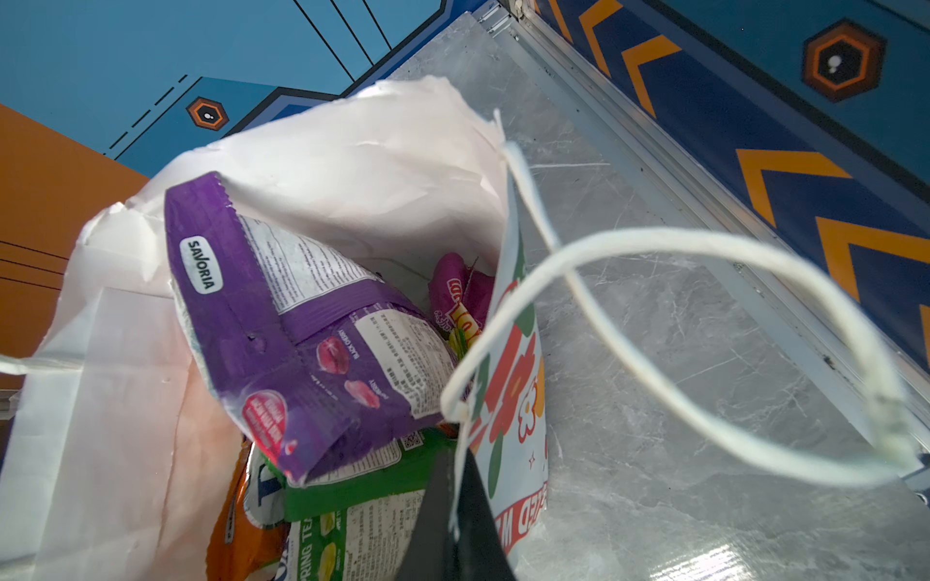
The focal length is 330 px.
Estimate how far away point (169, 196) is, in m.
0.126
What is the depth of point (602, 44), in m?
0.402
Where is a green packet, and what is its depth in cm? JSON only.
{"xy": [392, 470], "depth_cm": 18.3}
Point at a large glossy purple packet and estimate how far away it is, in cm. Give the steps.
Location: (324, 361)
Edge pixels: (168, 191), (393, 439)
Size in pixels = sqrt((393 - 168)^2 + (439 - 191)^2) = 335 px
Physical size ≈ 12.4 cm
Distance = focal length * physical size / size in pixels = 330 * 12.4 / 335 = 12.2 cm
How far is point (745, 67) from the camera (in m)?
0.256
